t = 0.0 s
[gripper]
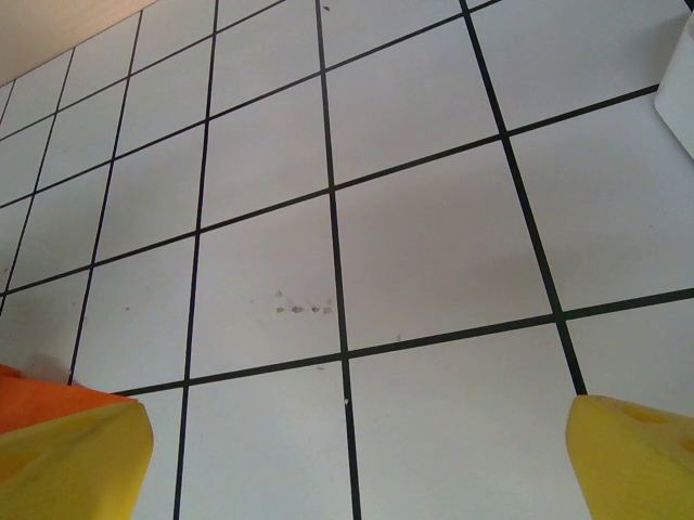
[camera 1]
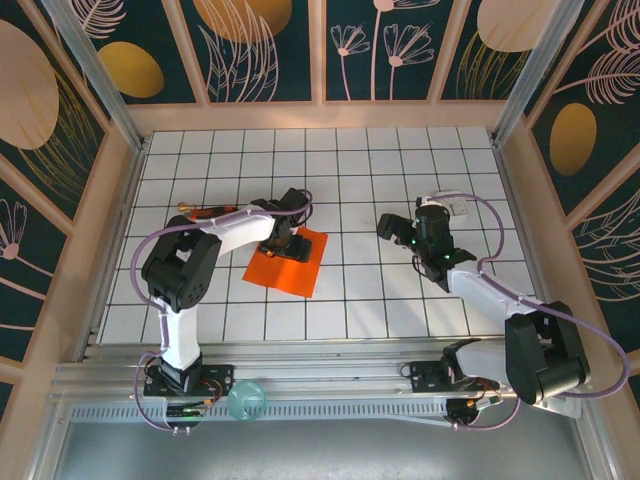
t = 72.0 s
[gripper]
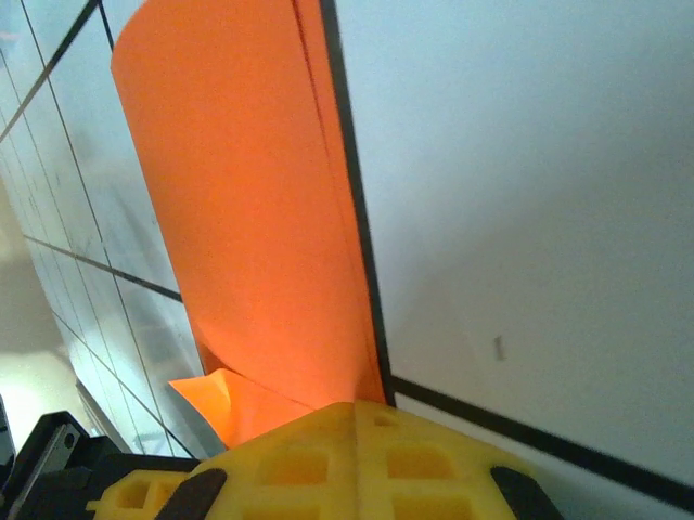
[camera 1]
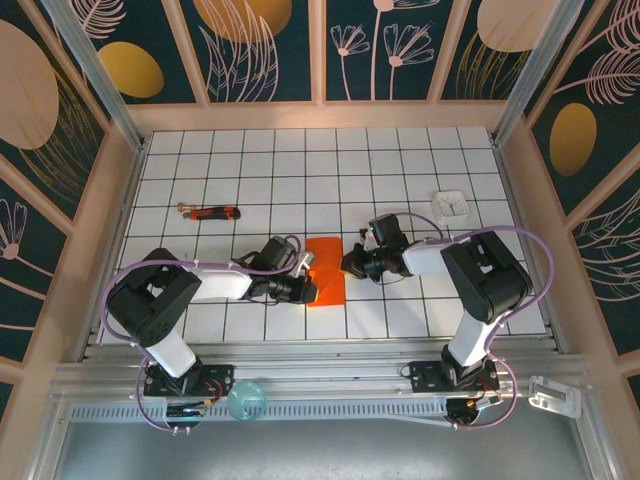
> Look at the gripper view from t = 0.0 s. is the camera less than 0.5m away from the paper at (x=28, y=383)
yes
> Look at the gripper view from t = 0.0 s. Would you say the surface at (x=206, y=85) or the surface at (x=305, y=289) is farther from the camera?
I think the surface at (x=206, y=85).
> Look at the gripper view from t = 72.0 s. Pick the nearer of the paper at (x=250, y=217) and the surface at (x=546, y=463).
The surface at (x=546, y=463) is in front.
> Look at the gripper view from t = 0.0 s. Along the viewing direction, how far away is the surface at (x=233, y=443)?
Looks like 0.221m.
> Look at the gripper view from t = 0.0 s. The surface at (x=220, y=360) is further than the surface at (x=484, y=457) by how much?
Looks like 0.069m.
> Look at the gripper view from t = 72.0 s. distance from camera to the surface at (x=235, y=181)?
About 0.102m.
